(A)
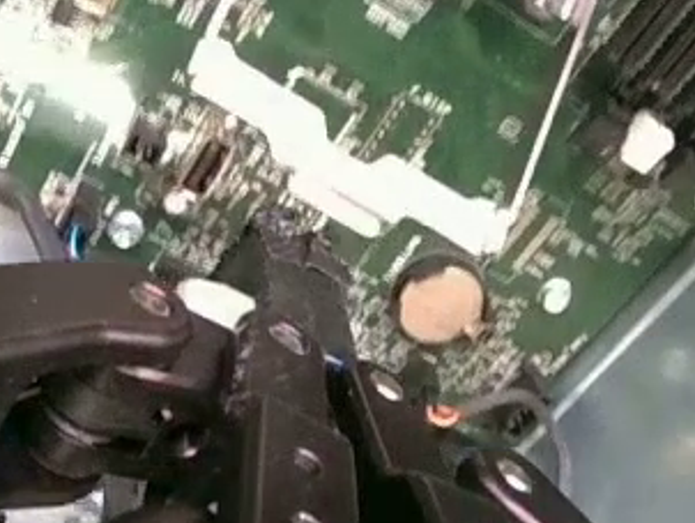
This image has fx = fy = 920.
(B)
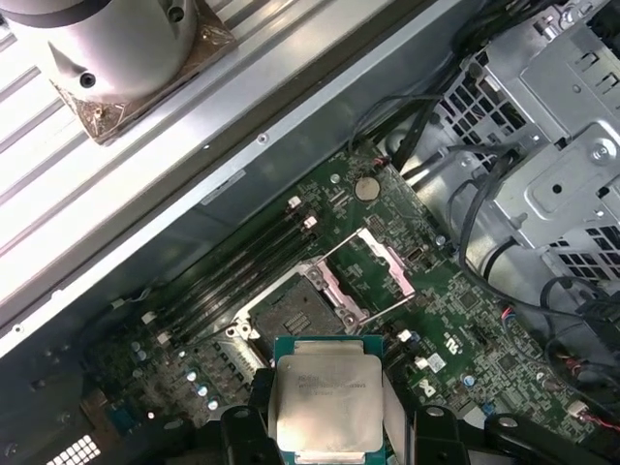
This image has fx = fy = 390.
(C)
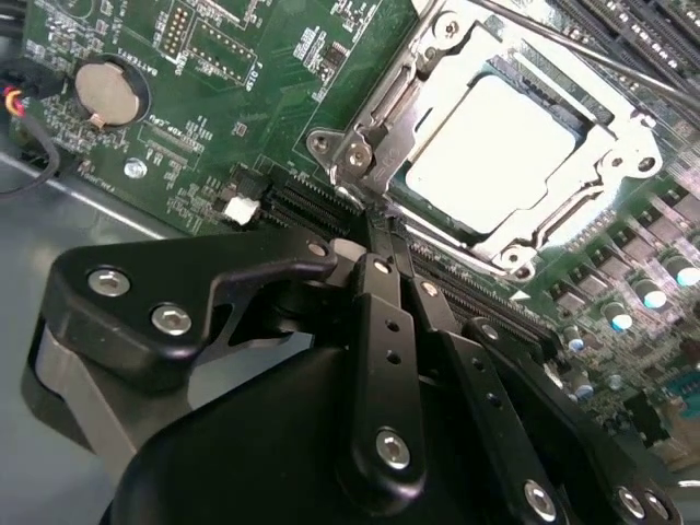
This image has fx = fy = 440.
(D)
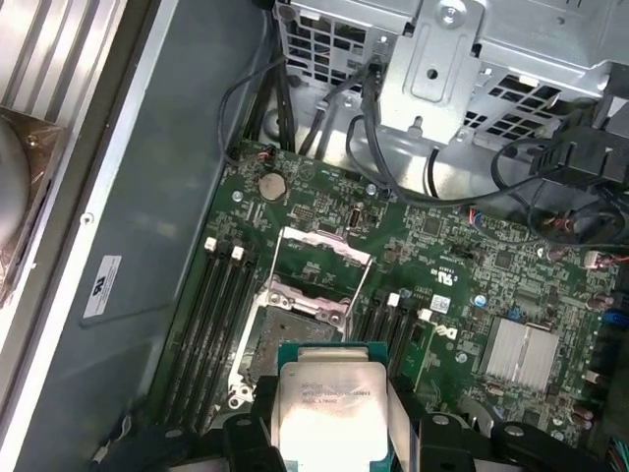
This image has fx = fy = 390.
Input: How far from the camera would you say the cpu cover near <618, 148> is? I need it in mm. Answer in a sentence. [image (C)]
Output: It's roughly 137 mm from the lens.
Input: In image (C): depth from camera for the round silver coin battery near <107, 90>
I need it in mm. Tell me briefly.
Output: 136 mm or so.
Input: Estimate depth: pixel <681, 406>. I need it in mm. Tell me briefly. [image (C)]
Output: Somewhere near 201 mm.
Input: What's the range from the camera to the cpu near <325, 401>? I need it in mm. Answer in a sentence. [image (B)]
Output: It's 154 mm away.
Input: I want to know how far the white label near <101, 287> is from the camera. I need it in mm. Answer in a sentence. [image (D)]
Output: It's 183 mm away.
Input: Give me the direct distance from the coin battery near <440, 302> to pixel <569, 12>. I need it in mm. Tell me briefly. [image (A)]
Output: ~67 mm
